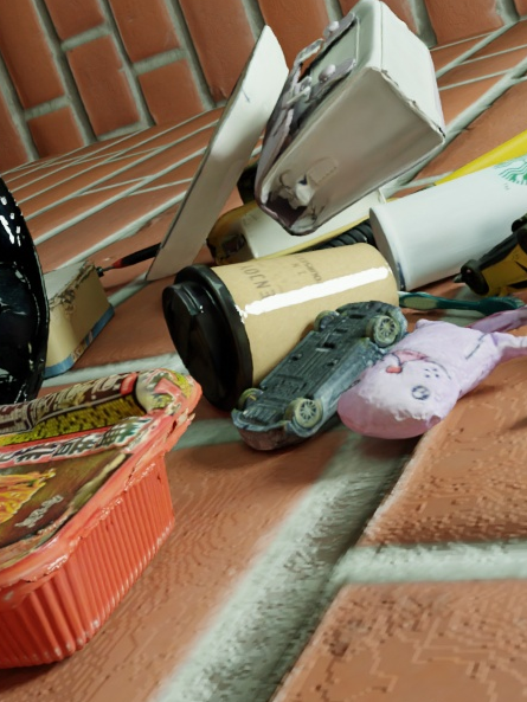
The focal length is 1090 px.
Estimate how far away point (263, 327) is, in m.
0.635
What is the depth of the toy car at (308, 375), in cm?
61.8
